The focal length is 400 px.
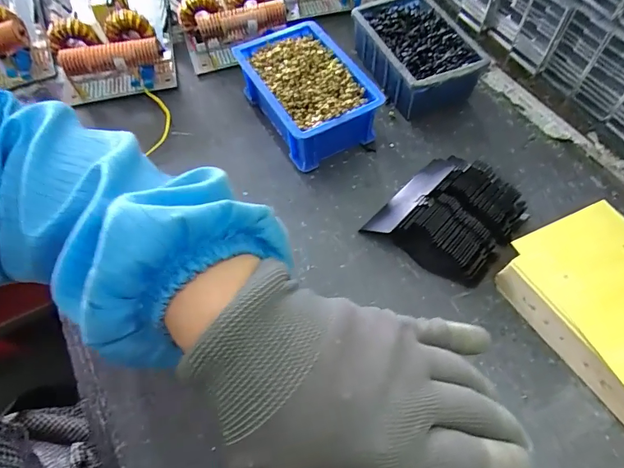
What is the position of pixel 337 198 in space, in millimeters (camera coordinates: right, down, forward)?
(26, -35, 395)

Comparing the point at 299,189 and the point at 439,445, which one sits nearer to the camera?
the point at 439,445

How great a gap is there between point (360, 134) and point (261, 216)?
0.23m

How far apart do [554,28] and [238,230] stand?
464 mm

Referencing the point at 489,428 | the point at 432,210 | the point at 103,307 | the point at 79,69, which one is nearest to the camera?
the point at 103,307

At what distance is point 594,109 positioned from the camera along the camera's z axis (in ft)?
1.47

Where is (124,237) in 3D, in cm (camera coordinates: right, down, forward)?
(-7.3, 0.1, 15.9)

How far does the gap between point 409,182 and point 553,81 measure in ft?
0.82

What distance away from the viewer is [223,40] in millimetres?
489

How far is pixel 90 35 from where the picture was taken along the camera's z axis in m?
0.46

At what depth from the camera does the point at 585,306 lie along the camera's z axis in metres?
0.29

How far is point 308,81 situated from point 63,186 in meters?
0.26

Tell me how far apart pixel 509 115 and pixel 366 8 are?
20.7 centimetres

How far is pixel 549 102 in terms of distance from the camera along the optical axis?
47.4cm

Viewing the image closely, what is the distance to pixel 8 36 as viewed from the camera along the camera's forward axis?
468 millimetres

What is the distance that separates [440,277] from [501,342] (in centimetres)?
7.1

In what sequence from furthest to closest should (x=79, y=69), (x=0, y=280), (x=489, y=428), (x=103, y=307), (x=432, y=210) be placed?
(x=79, y=69), (x=432, y=210), (x=0, y=280), (x=489, y=428), (x=103, y=307)

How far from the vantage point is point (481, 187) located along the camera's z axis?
360mm

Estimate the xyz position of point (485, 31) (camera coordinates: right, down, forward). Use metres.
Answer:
(0.234, -0.272, 0.532)

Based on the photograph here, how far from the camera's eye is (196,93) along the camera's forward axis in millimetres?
472

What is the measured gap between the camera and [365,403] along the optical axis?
16.3cm

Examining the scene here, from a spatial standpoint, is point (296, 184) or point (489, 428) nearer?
point (489, 428)

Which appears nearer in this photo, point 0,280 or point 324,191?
point 0,280
